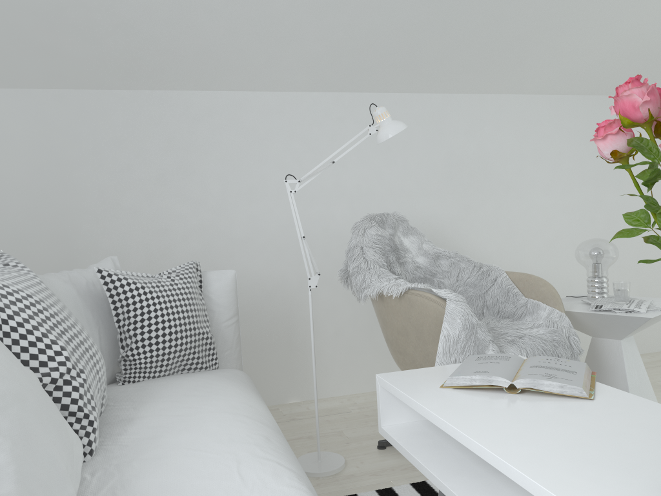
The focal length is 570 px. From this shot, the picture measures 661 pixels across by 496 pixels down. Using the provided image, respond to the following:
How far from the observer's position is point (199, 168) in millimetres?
2856

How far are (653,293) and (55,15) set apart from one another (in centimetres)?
365

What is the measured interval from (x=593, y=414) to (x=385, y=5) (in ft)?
6.80

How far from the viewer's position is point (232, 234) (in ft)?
9.54

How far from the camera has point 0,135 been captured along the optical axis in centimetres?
261

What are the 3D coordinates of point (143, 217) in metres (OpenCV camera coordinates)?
(-0.91, -0.15, 2.79)

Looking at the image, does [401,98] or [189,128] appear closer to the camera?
[189,128]

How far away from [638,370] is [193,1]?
8.02ft

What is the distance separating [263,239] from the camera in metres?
2.95

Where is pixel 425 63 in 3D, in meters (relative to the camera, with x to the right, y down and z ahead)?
(0.49, -0.96, 2.98)

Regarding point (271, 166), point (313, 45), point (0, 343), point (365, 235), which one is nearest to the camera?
point (0, 343)

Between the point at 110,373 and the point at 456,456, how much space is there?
1.13 metres

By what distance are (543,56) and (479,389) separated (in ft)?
7.73

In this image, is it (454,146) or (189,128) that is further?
(454,146)

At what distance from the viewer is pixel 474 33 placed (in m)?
2.87

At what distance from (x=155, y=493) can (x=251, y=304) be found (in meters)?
1.86

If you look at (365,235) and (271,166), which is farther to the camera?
(271,166)

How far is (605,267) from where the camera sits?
101 inches

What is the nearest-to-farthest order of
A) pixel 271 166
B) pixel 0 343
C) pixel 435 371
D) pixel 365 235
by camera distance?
pixel 0 343
pixel 435 371
pixel 365 235
pixel 271 166

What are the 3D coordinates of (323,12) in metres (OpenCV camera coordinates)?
(-0.03, -1.06, 2.58)

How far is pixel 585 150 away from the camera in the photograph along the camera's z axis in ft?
11.4

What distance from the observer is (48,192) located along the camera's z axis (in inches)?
105

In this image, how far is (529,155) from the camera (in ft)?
11.1
